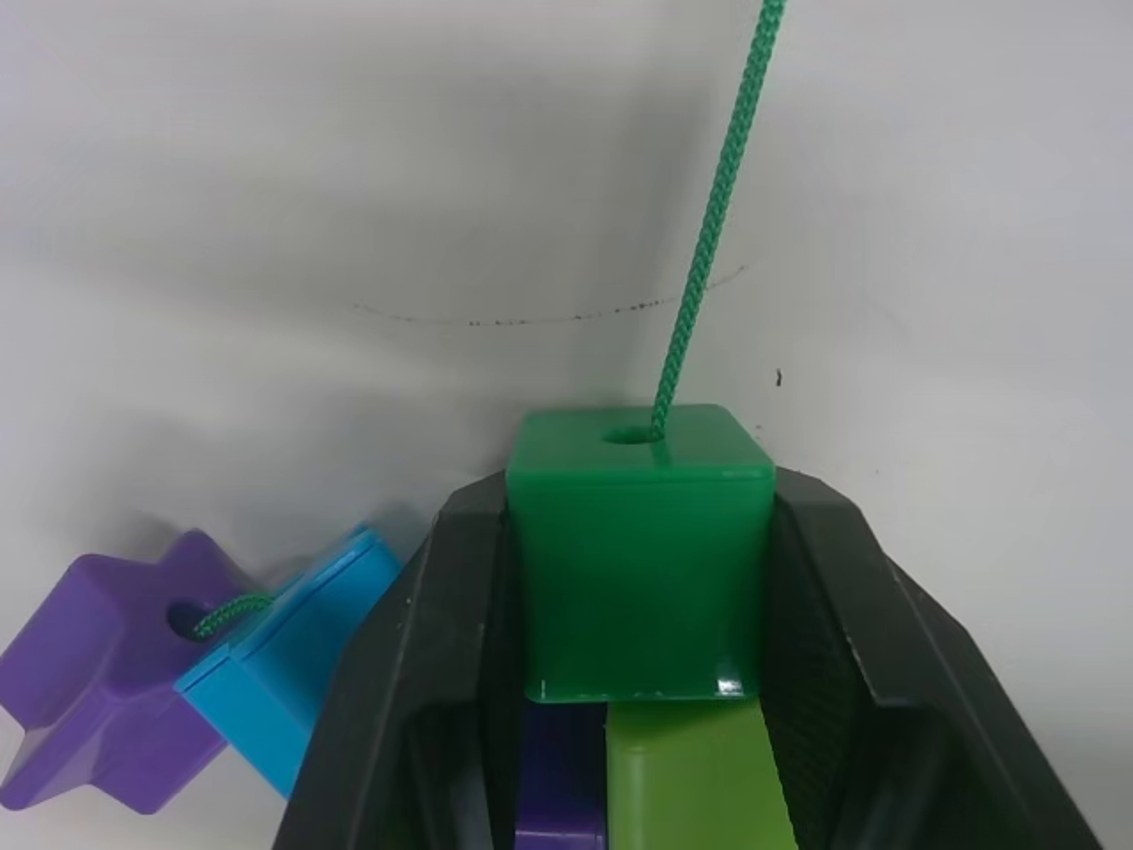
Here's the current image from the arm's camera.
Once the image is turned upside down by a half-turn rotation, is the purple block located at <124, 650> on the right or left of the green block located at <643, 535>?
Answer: right
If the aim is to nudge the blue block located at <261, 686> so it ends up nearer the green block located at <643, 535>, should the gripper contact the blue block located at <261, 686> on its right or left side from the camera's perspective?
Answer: left
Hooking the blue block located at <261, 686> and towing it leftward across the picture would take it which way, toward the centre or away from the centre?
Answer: away from the centre
